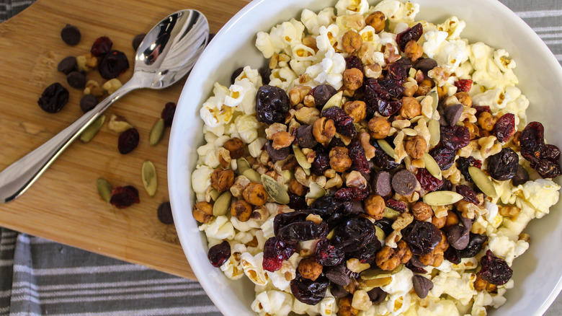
Compared to 3 cm, is the red dried cranberry at pixel (x=422, y=237) wider? Return a boolean.
Answer: False
Planning a pinch grasp on the dried cranberry at pixel (x=354, y=234): how wide is it? Give it in centimeters. No need to be exact. Reply in plain English.
Answer: Probably around 1 cm.
Length of the dried cranberry at pixel (x=354, y=234)? Give it in centimeters. No need to be exact. Reply in plain English.
Answer: Somewhere around 2 cm.
In this picture, how far from the camera is the green pumpkin seed at pixel (x=442, y=198)? Give it in centimeters. No need to be exact. Reply in plain English.
Answer: 24 cm or so.
